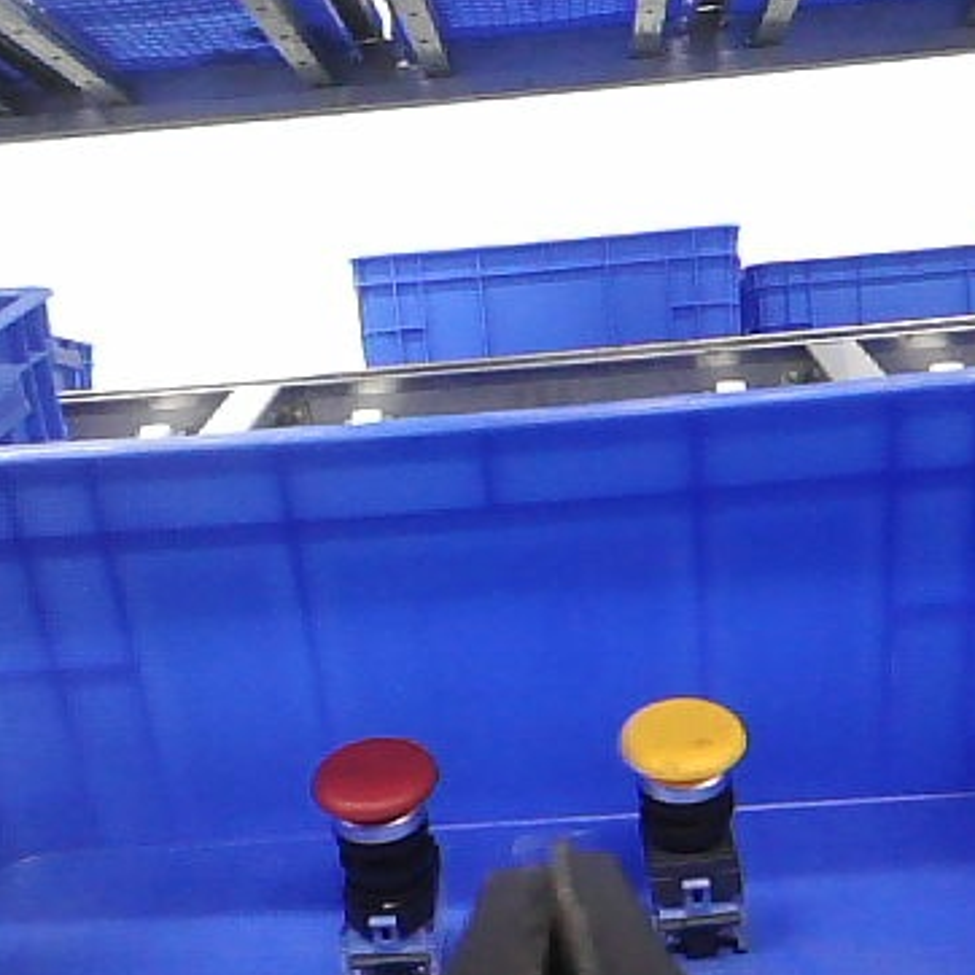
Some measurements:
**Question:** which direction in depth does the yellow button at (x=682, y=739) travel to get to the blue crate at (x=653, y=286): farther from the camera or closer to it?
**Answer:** farther

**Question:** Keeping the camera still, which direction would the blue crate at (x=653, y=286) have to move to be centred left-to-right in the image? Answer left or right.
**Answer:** left

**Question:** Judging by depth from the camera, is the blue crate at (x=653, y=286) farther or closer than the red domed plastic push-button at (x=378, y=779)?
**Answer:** farther

